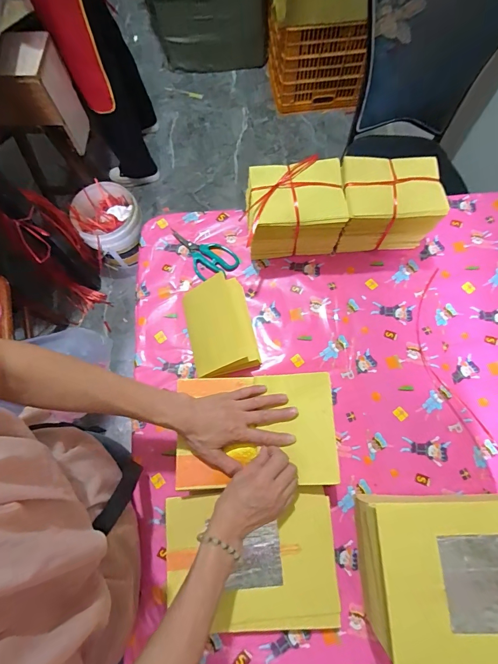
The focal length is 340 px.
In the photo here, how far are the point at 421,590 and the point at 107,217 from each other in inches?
56.52

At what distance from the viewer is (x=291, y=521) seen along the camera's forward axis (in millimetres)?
499

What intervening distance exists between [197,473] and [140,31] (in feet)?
7.982

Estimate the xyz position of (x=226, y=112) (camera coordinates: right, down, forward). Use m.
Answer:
(-0.107, -1.054, 1.655)

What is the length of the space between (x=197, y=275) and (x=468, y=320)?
0.518m

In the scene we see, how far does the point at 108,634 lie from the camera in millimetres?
383

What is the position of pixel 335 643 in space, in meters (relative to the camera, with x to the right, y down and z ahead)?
(0.123, 0.446, 0.493)

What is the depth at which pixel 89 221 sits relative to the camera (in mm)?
1327

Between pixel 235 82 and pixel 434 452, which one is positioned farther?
pixel 235 82

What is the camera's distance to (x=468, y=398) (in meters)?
0.600

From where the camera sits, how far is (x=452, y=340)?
0.632 meters

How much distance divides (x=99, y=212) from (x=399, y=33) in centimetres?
111.1

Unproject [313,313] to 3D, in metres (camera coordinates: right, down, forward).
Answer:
(0.122, -0.034, 0.654)

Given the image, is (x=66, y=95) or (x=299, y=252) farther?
(x=66, y=95)

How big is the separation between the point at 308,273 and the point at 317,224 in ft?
0.385

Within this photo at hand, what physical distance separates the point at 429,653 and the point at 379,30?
3.985 ft

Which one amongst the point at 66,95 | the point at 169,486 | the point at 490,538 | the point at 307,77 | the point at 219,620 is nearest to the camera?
the point at 490,538

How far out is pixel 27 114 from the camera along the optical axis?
3.644 feet

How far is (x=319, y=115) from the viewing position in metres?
1.677

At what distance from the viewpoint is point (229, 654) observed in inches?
19.28

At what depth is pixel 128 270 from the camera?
4.865ft

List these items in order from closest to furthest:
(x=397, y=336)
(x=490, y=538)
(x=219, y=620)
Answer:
(x=490, y=538)
(x=219, y=620)
(x=397, y=336)

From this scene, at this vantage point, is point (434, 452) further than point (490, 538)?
Yes
